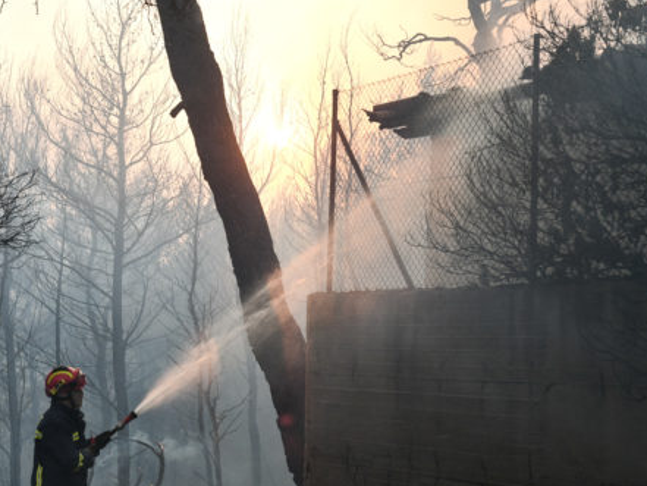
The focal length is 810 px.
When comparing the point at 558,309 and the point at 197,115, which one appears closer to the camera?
the point at 558,309

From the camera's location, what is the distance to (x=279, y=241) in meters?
39.9

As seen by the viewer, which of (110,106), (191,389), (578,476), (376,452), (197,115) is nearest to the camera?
(578,476)

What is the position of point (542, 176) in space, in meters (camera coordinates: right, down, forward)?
(1.43, -0.43, 5.40)

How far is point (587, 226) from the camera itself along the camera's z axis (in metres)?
5.03

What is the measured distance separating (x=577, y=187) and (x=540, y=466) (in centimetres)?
175

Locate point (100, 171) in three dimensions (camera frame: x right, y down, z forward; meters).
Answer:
(-6.36, -2.05, 22.85)

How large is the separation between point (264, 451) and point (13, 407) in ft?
41.4

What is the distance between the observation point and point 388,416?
19.5 ft

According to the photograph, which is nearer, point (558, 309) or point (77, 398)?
point (558, 309)

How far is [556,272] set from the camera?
17.3 ft

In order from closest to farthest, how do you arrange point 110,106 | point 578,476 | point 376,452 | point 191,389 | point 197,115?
point 578,476, point 376,452, point 197,115, point 110,106, point 191,389

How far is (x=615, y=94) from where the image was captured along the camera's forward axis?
195 inches

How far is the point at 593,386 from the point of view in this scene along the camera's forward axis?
4.91 metres

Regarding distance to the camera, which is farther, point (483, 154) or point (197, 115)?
point (197, 115)

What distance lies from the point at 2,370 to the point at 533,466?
2946 centimetres

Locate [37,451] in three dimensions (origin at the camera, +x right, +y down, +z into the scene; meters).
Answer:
(-2.26, 1.64, 6.21)

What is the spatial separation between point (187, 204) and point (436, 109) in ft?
63.4

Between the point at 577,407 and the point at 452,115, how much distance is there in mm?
3364

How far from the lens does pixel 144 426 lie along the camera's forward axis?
3723 cm

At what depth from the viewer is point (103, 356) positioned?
27.4 metres

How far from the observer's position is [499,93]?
6.16 metres

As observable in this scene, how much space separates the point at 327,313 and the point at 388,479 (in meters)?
1.40
